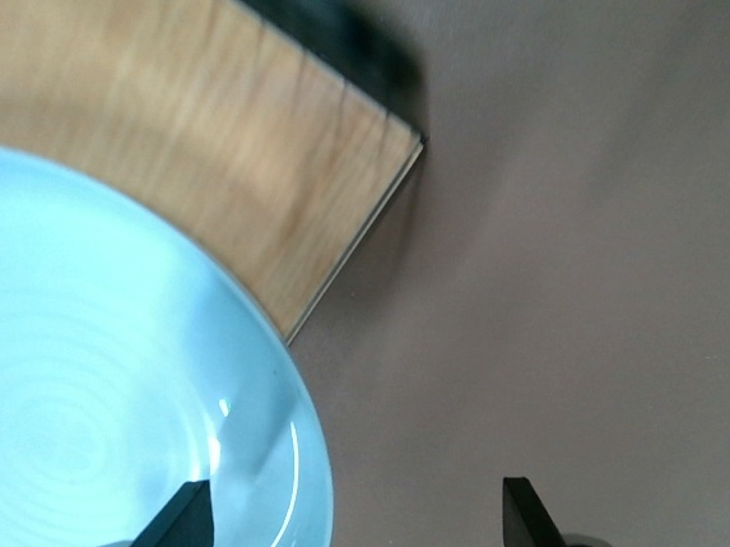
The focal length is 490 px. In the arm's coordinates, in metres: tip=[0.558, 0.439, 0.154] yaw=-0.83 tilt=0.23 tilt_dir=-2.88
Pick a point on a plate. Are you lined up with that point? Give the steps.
Plate: pixel (136, 376)
Where the gripper would land: (397, 324)
Error right in the picture ≈ -0.065 m
Error up in the picture ≈ 0.043 m, after correcting for the viewing angle (in raw pixels, the point is below the landing spot)
Picture right, in the arm's axes = (cos(yaw), sin(yaw)) = (cos(-0.83), sin(-0.83)) = (0.675, -0.738)
Picture up, in the arm's axes = (-sin(yaw), cos(yaw)) = (0.738, 0.675)
Move = error right * picture right + error up * picture up = -0.065 * (0.675, -0.738) + 0.043 * (0.738, 0.675) = (-0.012, 0.077) m
New position = tip + move = (0.558, 0.439) + (-0.012, 0.077) = (0.546, 0.516) m
Length of the move = sqrt((-0.012)^2 + 0.077^2) = 0.078 m
Lined up (within 0.02 m)? 0.078 >= 0.02, so no
